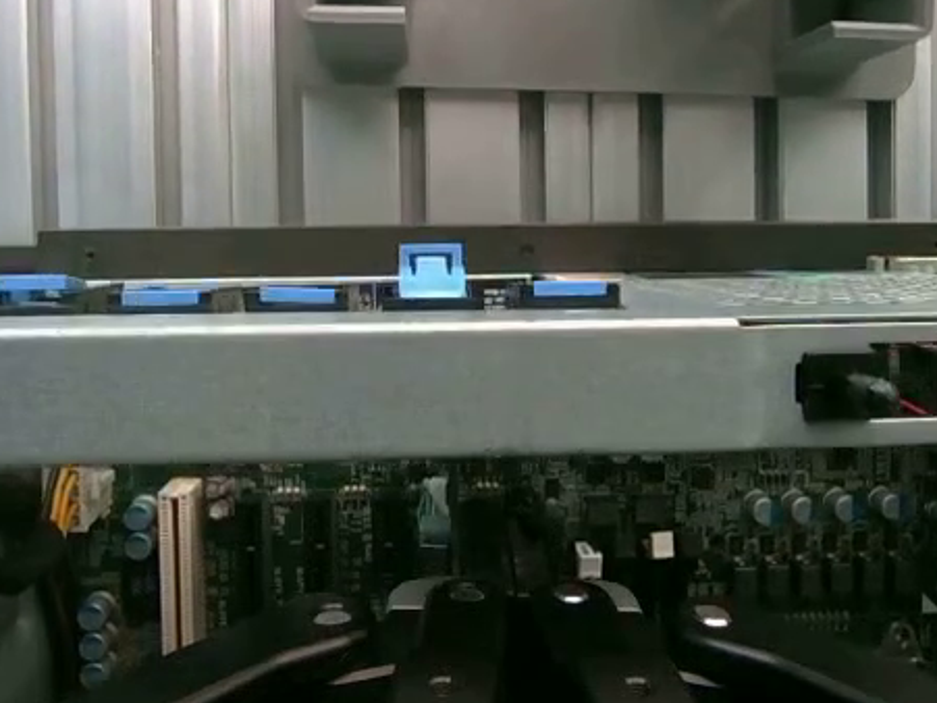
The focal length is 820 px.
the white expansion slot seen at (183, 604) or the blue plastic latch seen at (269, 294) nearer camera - the blue plastic latch
